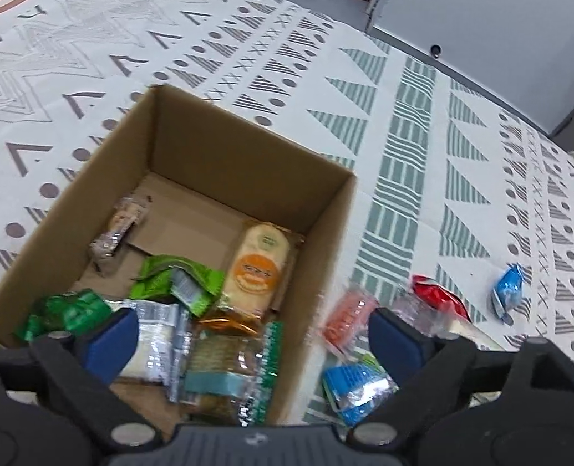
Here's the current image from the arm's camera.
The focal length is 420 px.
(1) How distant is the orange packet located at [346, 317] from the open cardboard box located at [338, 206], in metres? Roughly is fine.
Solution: 0.09
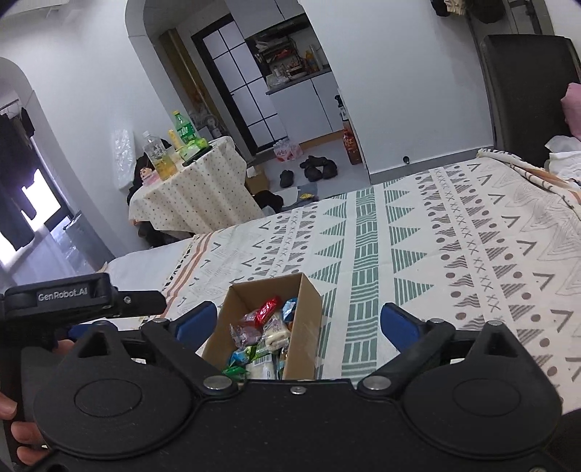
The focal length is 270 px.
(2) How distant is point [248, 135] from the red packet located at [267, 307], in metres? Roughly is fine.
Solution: 3.37
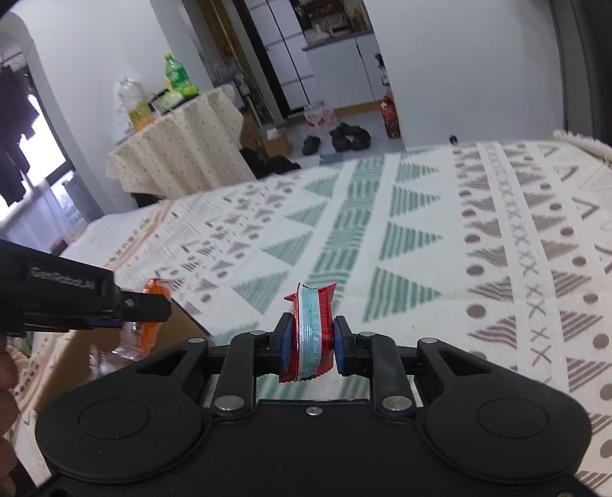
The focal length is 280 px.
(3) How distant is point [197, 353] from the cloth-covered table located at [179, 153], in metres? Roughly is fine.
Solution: 0.94
